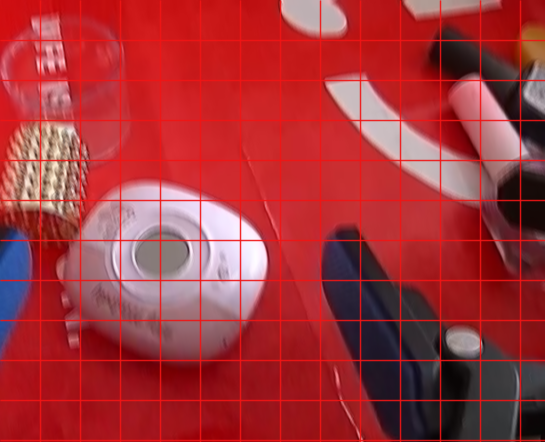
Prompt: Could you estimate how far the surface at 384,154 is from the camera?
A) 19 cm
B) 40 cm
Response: A) 19 cm

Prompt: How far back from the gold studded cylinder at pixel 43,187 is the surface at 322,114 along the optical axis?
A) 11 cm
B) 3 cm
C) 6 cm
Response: C) 6 cm

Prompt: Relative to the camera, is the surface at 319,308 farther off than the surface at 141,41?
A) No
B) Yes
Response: A) No

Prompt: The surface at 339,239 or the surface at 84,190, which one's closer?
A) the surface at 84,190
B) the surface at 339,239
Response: B) the surface at 339,239

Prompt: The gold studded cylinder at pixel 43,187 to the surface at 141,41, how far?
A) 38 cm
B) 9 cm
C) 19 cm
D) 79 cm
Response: B) 9 cm

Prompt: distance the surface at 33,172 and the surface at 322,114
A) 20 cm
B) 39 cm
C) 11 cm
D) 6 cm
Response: C) 11 cm

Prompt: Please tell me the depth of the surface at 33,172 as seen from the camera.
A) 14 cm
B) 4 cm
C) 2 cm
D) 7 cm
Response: A) 14 cm

